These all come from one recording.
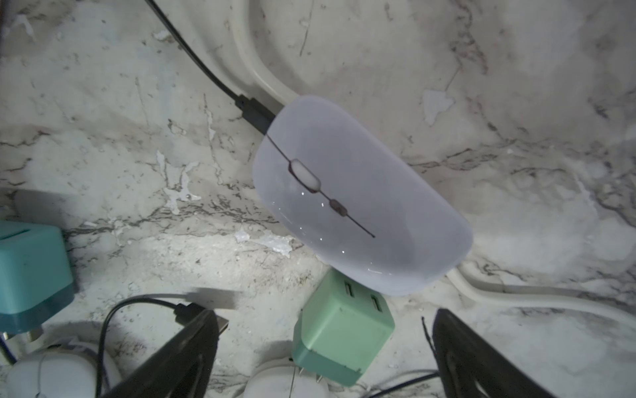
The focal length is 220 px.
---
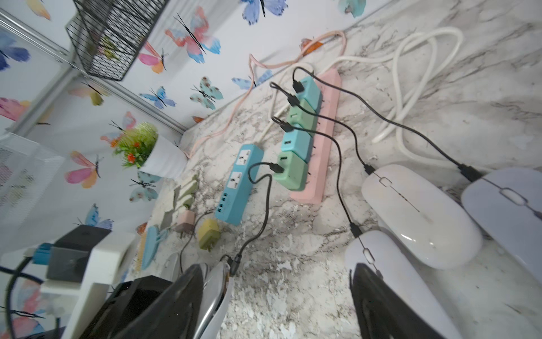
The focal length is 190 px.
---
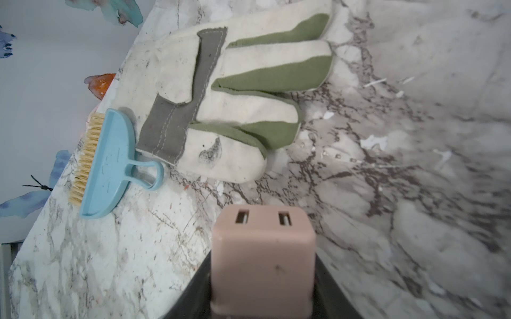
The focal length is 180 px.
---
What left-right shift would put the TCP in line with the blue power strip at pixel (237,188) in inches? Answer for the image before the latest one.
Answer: In the left-right direction, the blue power strip at pixel (237,188) is displaced from the claw by 2.8 inches left.
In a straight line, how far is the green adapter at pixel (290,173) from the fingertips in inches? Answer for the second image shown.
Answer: The gap from the gripper tips to the green adapter at pixel (290,173) is around 6.4 inches.
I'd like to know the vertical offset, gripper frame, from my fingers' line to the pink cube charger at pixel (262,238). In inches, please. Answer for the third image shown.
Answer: Viewed through the wrist-mounted camera, the pink cube charger at pixel (262,238) is displaced vertically from the gripper's boresight by 1.4 inches up.
